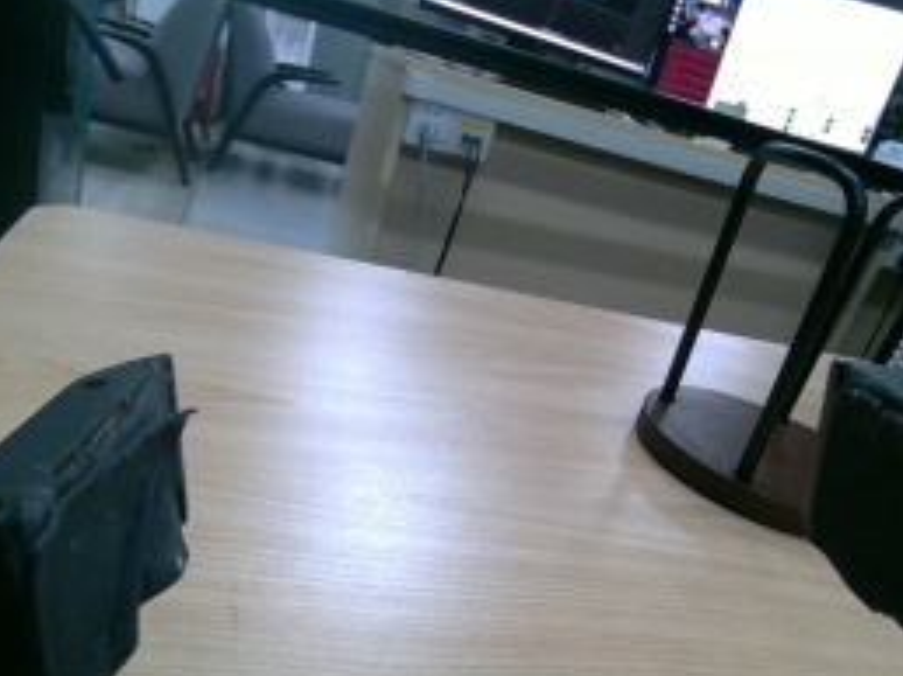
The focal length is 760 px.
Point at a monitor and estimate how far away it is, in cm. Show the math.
Location: (782, 54)
Endpoints: (669, 22), (894, 87)
Apparent span = sqrt((894 - 669)^2 + (87 - 22)^2) = 234 px
Actual span: about 59.4 cm
Depth = focal length * actual span / apparent span = 760 * 59.4 / 234 = 192.9 cm
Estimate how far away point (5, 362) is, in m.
0.246
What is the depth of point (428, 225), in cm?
155.1
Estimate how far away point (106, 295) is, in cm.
31.5
